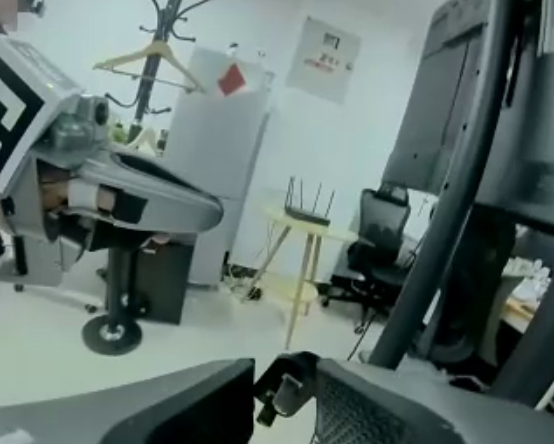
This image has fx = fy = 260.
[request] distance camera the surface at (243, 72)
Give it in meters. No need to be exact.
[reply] 1.46
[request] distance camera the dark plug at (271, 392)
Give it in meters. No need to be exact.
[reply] 0.10
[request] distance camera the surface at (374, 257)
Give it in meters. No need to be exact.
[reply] 2.12
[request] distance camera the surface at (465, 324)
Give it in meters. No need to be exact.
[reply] 0.86
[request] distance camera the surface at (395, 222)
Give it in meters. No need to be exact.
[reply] 2.20
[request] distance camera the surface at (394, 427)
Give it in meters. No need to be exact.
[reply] 0.06
